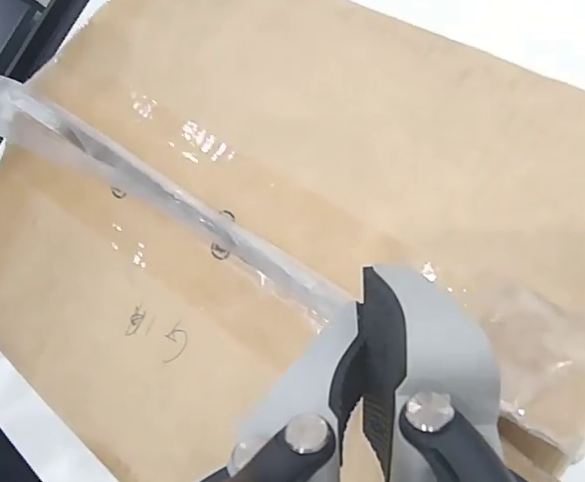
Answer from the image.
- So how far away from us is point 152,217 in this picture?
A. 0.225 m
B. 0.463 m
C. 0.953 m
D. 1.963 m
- A
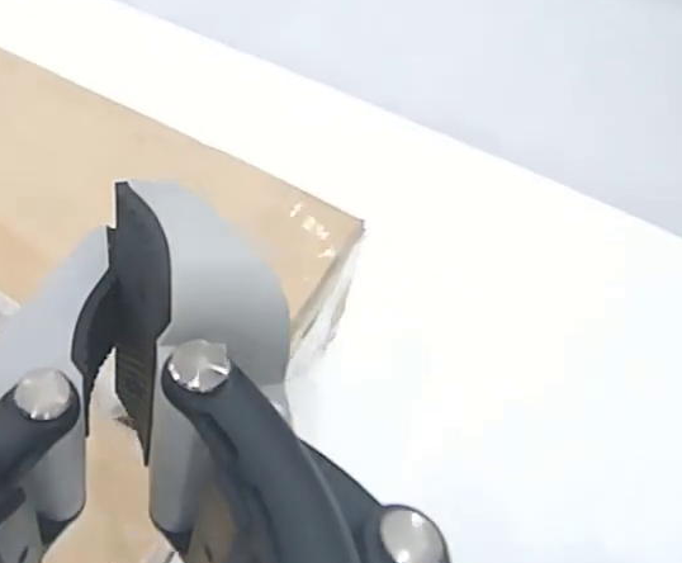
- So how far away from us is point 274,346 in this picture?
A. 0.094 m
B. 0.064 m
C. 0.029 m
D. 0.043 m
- A
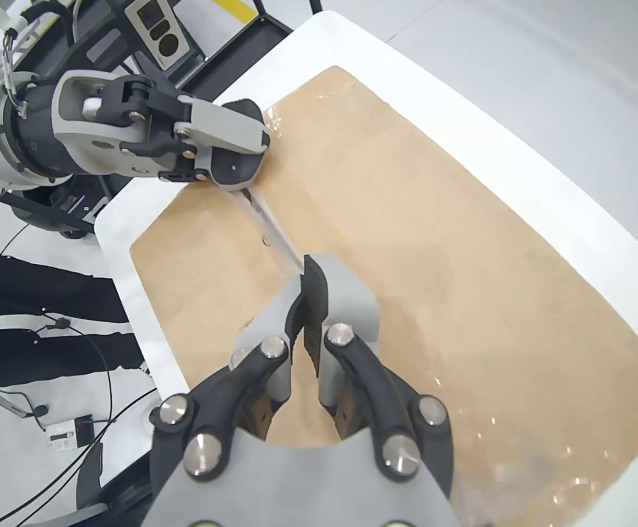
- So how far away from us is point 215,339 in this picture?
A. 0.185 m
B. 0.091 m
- A
